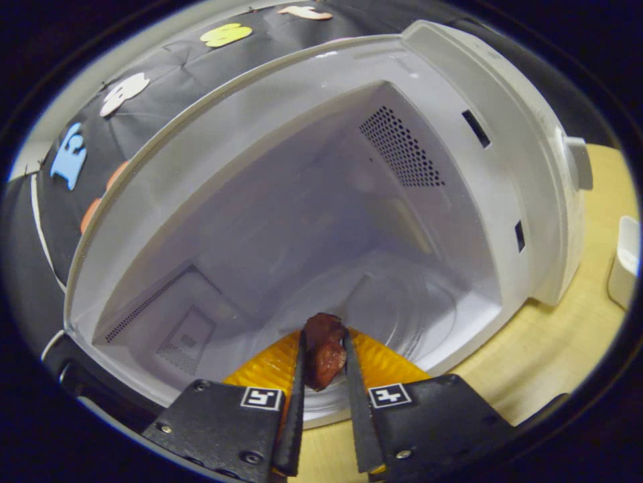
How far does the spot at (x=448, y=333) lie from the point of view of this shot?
~15.1 cm
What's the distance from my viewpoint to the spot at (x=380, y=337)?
~19.9 cm
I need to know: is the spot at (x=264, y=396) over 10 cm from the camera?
no
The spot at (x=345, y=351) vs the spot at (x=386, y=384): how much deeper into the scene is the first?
~4.1 cm
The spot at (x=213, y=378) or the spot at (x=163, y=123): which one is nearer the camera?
the spot at (x=213, y=378)
